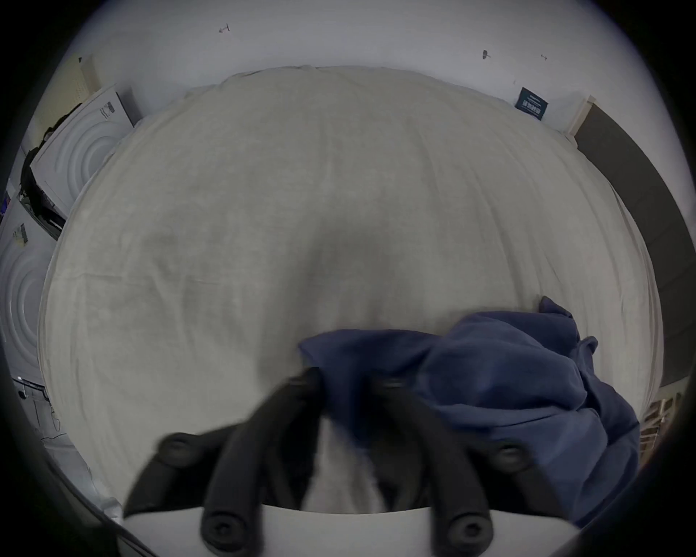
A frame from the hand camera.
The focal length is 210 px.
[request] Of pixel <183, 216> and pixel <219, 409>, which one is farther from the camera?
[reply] Pixel <183, 216> is farther.
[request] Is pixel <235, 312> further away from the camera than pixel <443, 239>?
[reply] No
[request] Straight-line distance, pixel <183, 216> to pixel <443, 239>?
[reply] Around 23.2 centimeters.
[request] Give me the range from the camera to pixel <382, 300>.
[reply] It's 12.6 centimeters away.
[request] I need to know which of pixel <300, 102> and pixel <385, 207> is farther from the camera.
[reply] Pixel <300, 102>.
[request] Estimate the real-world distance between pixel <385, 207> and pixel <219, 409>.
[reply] Roughly 18.5 centimeters in a straight line.
